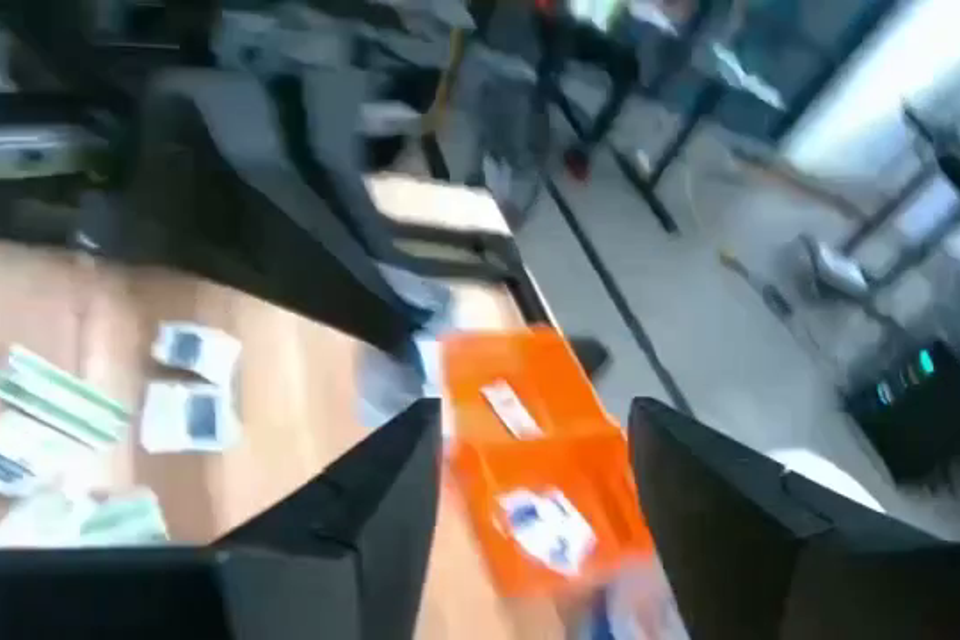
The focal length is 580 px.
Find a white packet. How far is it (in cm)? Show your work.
Position in the image: (22, 454)
Edges: (3, 494), (27, 416)
Span in the image = √((27 - 3)² + (494 - 416)²) = 82 px
Physical span ≈ 5.0 cm
Distance = focal length × physical span / span in the image = 580 × 5.0 / 82 = 35.4 cm
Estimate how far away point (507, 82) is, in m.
2.383
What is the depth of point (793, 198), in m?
4.537
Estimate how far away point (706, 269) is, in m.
3.013
